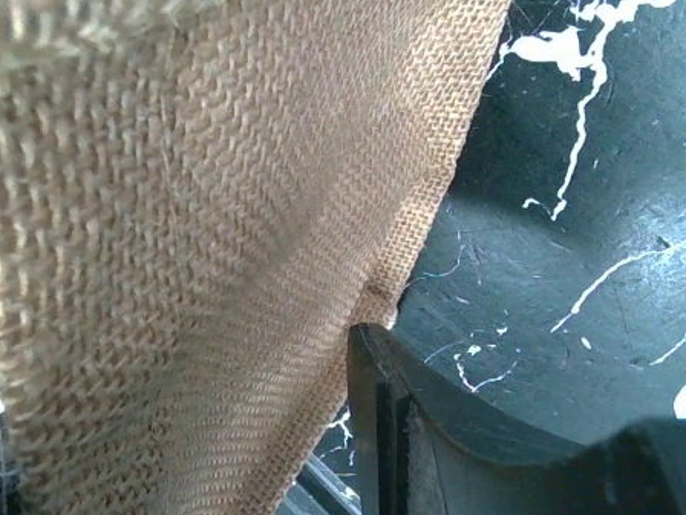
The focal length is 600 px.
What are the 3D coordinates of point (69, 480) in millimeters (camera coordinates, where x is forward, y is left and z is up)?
(63, 30, -24)

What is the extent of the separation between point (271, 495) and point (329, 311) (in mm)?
46

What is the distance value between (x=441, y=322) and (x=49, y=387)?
0.171m

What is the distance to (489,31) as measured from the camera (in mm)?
149

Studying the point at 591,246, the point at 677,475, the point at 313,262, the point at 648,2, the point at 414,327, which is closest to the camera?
the point at 677,475

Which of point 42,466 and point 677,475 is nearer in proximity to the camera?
point 677,475

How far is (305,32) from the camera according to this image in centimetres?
7.7

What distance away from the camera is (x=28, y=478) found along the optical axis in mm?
58

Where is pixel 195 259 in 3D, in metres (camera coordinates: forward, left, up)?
(0.073, 0.018, 0.000)

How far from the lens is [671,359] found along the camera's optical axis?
0.186 metres

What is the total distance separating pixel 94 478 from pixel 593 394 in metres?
0.175

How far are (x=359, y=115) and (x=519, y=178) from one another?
83mm

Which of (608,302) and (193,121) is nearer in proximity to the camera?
(193,121)

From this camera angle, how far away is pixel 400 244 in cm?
18.3

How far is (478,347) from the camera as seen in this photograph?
0.212 m

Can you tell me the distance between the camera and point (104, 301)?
0.058m

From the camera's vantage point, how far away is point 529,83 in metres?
0.168

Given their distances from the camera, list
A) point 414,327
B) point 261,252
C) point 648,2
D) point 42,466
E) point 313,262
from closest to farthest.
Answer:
point 42,466
point 261,252
point 313,262
point 648,2
point 414,327

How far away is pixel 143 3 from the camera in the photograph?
0.160 ft

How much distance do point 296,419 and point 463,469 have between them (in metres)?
0.089

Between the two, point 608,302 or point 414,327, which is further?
point 414,327

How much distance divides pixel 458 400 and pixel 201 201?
51mm

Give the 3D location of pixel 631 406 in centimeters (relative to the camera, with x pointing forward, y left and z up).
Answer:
(19.8, -9.2, -4.8)
